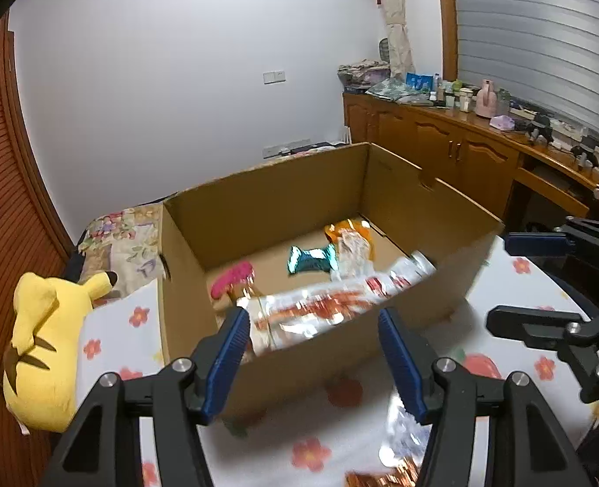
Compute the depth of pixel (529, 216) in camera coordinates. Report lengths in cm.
116.2
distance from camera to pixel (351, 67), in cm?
172.4
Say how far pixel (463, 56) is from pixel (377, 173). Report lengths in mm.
1791
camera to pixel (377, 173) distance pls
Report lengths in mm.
372
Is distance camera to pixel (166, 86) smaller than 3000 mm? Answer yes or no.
yes
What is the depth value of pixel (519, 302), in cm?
26.4
